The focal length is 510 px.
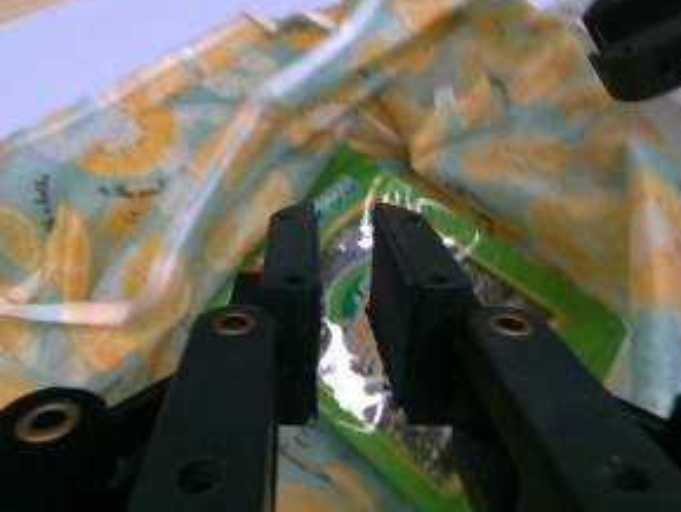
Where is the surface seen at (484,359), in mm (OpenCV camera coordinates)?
(19, 14, 71)

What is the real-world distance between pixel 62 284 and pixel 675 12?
0.235 meters

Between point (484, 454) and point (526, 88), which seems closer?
point (484, 454)

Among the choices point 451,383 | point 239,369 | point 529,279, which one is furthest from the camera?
point 529,279

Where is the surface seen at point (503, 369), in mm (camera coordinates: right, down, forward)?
(21, 15, 67)

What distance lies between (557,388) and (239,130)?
0.150 metres

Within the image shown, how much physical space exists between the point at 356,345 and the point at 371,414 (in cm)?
2.6

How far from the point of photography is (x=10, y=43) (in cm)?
29.8

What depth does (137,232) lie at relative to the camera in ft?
0.661

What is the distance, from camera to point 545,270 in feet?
0.700

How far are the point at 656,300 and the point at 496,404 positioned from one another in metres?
0.139

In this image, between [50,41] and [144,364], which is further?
[50,41]

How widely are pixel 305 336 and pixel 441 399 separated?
1.00 inches

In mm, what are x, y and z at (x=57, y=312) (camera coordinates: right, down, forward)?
(-104, 21, 182)

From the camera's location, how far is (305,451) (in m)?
0.170

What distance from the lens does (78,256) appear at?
196 mm

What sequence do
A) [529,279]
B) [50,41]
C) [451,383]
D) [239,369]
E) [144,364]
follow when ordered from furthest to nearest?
[50,41]
[529,279]
[144,364]
[451,383]
[239,369]

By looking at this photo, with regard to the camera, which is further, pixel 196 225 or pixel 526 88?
pixel 526 88

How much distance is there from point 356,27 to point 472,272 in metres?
0.110

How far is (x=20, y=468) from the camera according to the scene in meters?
0.051

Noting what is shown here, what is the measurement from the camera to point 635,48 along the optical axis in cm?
16.5

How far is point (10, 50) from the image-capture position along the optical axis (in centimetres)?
29.5

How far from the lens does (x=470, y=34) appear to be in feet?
0.781
